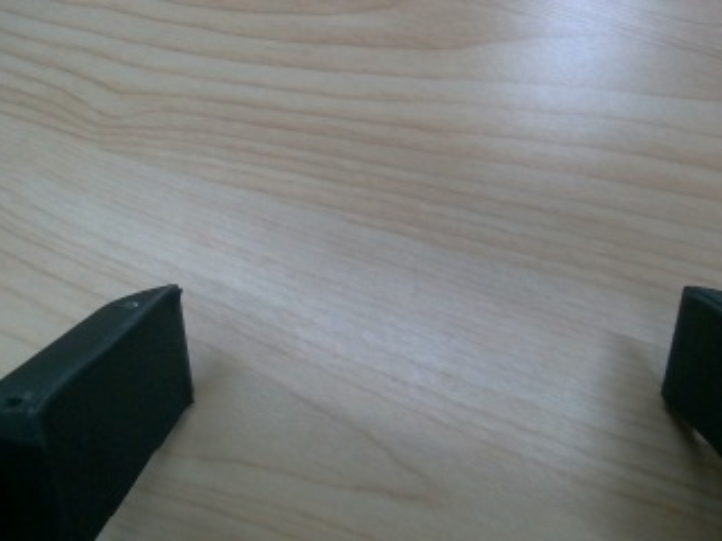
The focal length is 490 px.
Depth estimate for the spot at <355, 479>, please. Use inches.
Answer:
Approx. 3.5 in.
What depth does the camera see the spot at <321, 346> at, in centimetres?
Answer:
Approx. 10.0 cm.
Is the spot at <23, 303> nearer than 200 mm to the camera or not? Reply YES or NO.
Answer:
YES.
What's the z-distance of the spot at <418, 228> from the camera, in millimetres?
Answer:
Approx. 112 mm.
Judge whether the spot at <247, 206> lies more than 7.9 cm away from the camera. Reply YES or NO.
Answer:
YES.
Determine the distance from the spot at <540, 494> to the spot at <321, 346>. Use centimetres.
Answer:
Approx. 4.9 cm.
